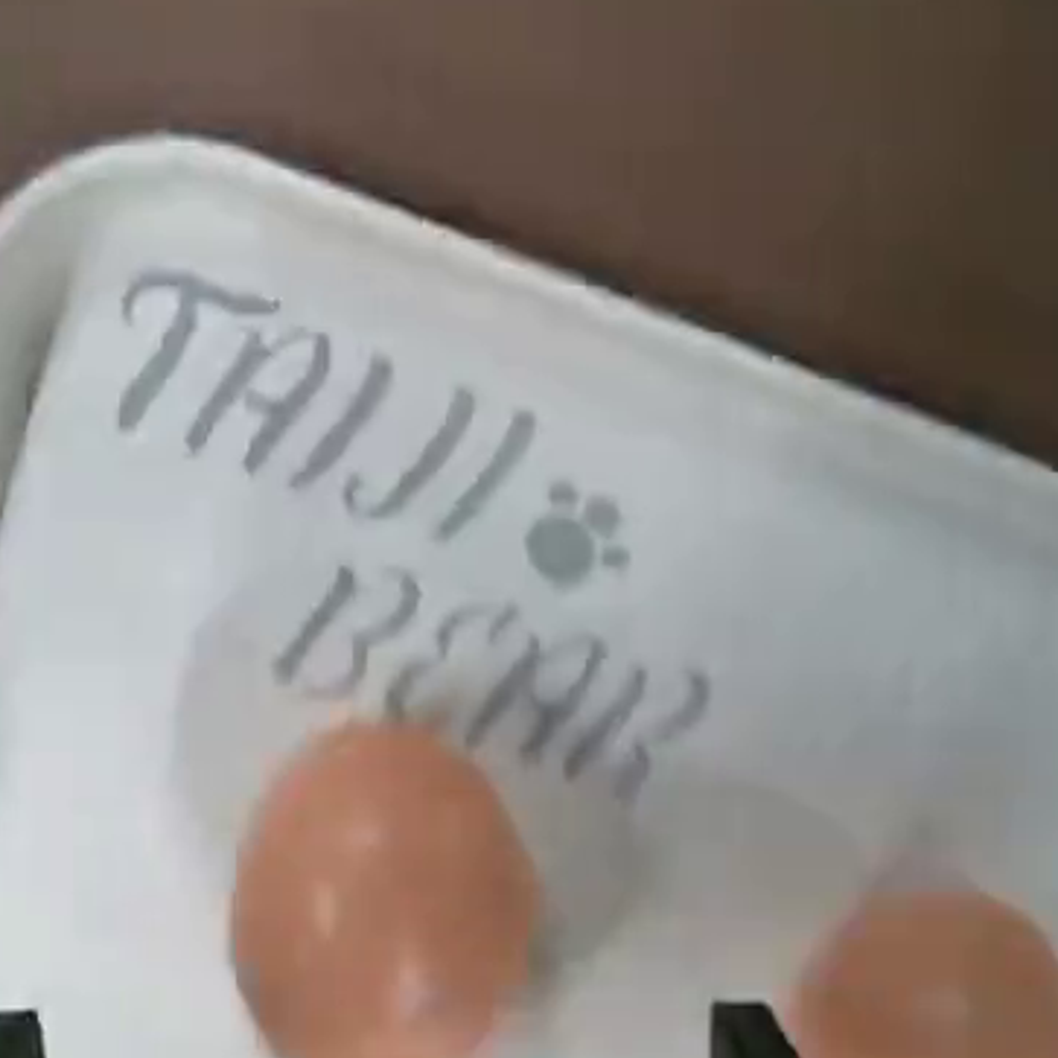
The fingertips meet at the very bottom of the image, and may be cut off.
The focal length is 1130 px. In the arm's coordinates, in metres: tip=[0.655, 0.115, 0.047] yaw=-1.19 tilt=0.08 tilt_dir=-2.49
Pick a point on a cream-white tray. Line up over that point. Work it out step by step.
Cream-white tray: pixel (68, 351)
Going straight down, the gripper lands at: (387, 1012)
Offset right in the picture ≈ -0.047 m
Offset up in the picture ≈ 0.090 m
Picture right, in the arm's axes = (cos(yaw), sin(yaw)) = (cos(-1.19), sin(-1.19)) = (0.372, -0.928)
Picture up, in the arm's axes = (-sin(yaw), cos(yaw)) = (0.928, 0.372)
Move = offset right × picture right + offset up × picture up = -0.047 × (0.372, -0.928) + 0.090 × (0.928, 0.372) = (0.066, 0.077) m
Goal = tip + move = (0.655, 0.115) + (0.066, 0.077) = (0.721, 0.192) m
Distance to move = √(0.066² + 0.077²) = 0.101 m
Lined up before moving (within 0.02 m)? 0.101 ≥ 0.02, so no
